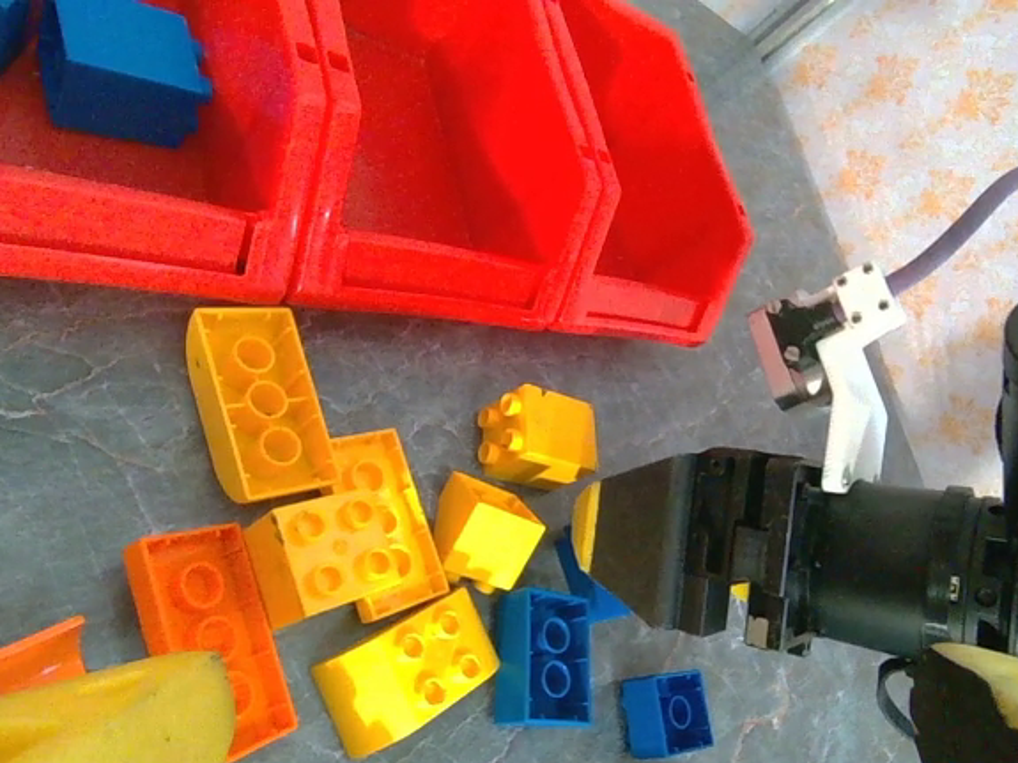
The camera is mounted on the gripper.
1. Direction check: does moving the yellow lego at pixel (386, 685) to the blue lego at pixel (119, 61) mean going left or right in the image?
left
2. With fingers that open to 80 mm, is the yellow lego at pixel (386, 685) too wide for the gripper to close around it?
No.
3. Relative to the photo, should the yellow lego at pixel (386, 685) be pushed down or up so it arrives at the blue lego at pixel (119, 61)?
up
